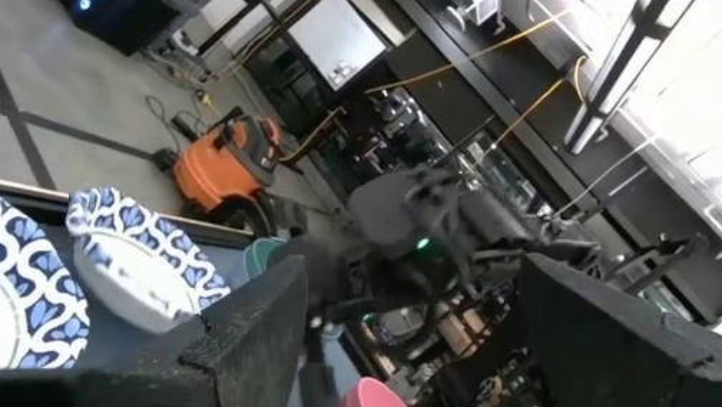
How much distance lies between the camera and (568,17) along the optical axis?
436.9cm

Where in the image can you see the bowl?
(138, 270)

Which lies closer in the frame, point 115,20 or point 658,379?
point 658,379

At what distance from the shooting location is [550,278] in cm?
8.9

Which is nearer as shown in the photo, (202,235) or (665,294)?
(202,235)

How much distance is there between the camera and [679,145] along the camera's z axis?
3831mm

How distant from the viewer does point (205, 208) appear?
281.3cm

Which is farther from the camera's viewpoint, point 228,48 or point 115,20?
point 228,48

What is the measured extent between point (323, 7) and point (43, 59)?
333.2cm

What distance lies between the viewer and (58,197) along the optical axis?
1.477ft

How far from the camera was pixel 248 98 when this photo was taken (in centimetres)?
578.4

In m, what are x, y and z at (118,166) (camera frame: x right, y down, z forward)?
(-1.294, -0.195, 2.484)

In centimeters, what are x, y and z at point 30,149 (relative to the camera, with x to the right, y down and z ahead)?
(-139.9, -22.7, 197.3)

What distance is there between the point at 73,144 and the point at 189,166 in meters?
0.651

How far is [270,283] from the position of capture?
0.290 ft

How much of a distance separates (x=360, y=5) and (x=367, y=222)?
5334 mm

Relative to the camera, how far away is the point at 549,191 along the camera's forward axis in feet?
15.046

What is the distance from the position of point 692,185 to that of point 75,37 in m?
4.921
